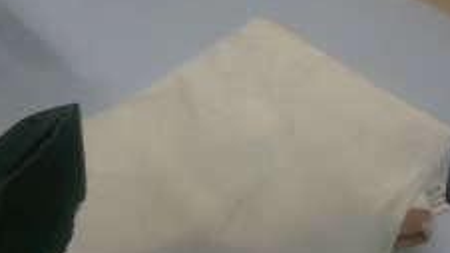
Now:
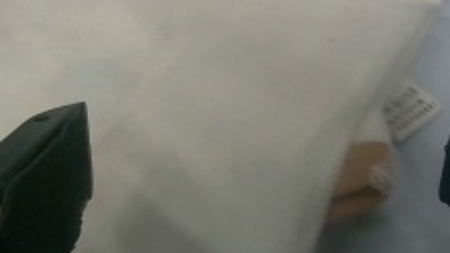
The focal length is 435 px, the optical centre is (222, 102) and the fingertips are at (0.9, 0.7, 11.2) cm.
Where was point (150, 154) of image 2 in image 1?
[287, 199]
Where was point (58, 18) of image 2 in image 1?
[223, 105]
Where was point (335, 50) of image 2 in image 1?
[397, 155]
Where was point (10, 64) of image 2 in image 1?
[195, 130]
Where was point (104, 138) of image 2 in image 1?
[257, 185]
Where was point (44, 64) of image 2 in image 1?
[217, 133]
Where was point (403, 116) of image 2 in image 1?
[434, 201]
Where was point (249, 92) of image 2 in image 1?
[346, 171]
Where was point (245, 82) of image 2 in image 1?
[343, 164]
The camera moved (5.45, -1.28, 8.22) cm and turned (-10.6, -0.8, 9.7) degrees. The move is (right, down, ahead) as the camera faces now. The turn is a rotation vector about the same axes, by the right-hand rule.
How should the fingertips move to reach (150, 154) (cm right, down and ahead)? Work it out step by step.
Same point in image 1: (287, 199)
Lens distortion: small
With the camera's turn undone = (287, 199) rotated by (10.6, 0.8, -9.7) degrees = (300, 105)
Disparity in x = 300 - 150 = 150 px
Pixels from centre = 300 - 222 = 78 px
Depth = (focal length * move right - pixels from centre * move ahead) / disparity = (435 * 5.45 - 78 * 8.22) / 150 = (2370.75 - 641.16) / 150 = 1729.59 / 150 = 11.5 cm
Right of the camera = (x - centre x) * depth / focal length = (150 - 222) * 11.5 / 435 = -1.9 cm
Down from the camera = (y - centre y) * depth / focal length = (154 - 102) * 11.5 / 435 = 1.4 cm
Offset = (right, down, depth) - fingertips = (-1.9, 1.4, 11.5) - (0.9, 0.7, 11.2) = (-2.8, 0.7, 0.3) cm
Between the fingers? maybe
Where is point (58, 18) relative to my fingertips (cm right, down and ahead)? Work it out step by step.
Same point in image 1: (223, 105)
Lens distortion: small
With the camera's turn undone = (223, 105) rotated by (10.6, 0.8, -9.7) degrees = (223, 23)
Disparity in x = 223 - 58 = 165 px
Pixels from centre = 223 - 222 = 1 px
Depth = (focal length * move right - pixels from centre * move ahead) / disparity = (435 * 5.45 - 1 * 8.22) / 165 = (2370.75 - 8.22) / 165 = 2362.53 / 165 = 14.3 cm
Right of the camera = (x - centre x) * depth / focal length = (58 - 222) * 14.3 / 435 = -5.4 cm
Down from the camera = (y - centre y) * depth / focal length = (18 - 102) * 14.3 / 435 = -2.8 cm
Offset = (right, down, depth) - fingertips = (-5.4, -2.8, 14.3) - (0.9, 0.7, 11.2) = (-6.3, -3.5, 3.1) cm
Between the fingers? no
